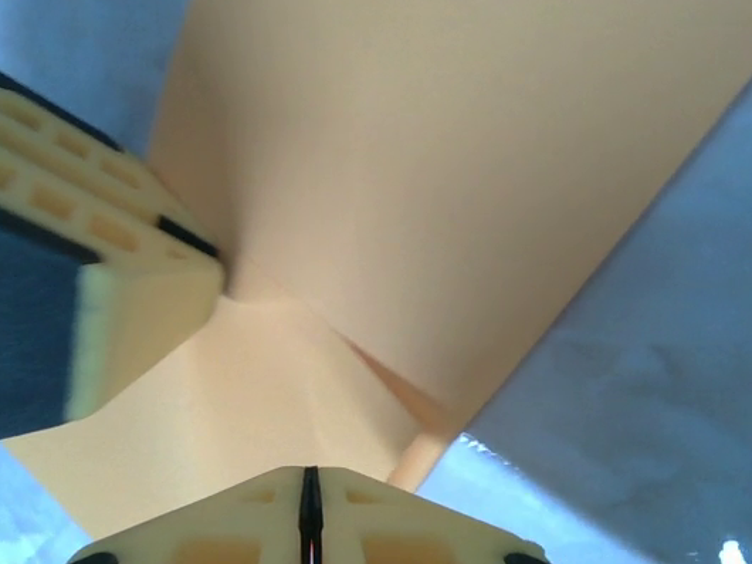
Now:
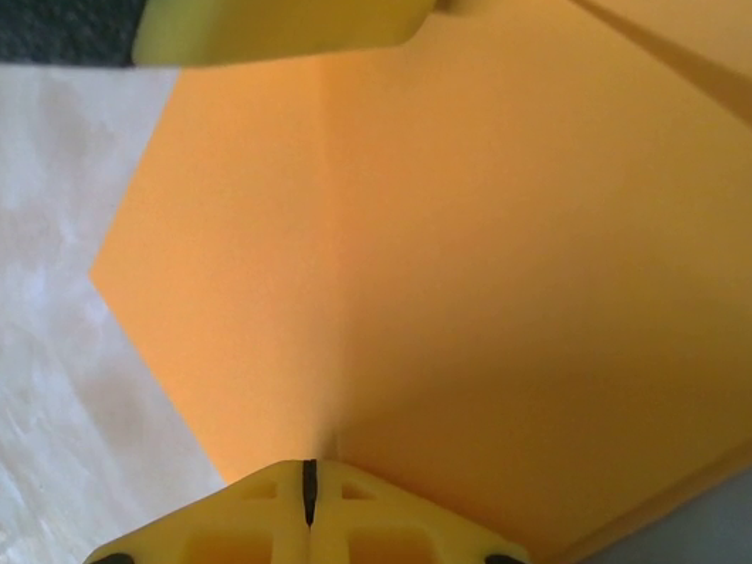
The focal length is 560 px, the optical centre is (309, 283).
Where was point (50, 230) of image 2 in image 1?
hidden
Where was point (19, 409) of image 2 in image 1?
[30, 497]
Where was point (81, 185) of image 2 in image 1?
hidden
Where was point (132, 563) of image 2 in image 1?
on the gripper
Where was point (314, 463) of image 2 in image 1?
on the gripper
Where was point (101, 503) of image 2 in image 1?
hidden
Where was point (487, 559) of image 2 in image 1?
on the gripper
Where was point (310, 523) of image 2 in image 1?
on the gripper
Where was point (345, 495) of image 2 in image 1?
on the gripper
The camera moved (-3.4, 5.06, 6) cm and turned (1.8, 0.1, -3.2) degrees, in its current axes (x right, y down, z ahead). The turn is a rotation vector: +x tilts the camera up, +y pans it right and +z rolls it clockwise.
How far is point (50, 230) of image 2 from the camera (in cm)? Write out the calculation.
Same point in image 1: hidden, so can't triangulate
Estimated depth ≈ 13.7 cm
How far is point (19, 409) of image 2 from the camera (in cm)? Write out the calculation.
Same point in image 1: (30, 497)
Lens distortion: small
Corrected for the turn = (30, 497) rotated by (-1.8, -0.1, 3.2) degrees = (13, 501)
Shift in y = 501 - 409 = 92 px
Pixels from centre = 501 - 283 = 218 px
Depth = (focal length · move down - pixels from centre · move ahead) / shift = (560 · 5.06 - 218 · 6) / 92 = (2833.6 - 1308) / 92 = 1525.6 / 92 = 16.6 cm
